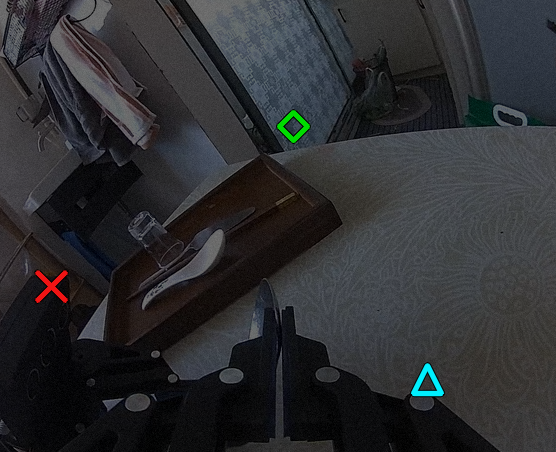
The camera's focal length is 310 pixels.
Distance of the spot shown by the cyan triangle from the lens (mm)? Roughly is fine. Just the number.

138

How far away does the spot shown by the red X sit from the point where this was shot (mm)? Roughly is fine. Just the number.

135

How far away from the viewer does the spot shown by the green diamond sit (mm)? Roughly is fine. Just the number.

1125

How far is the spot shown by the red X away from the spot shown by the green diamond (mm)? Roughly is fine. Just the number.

1089

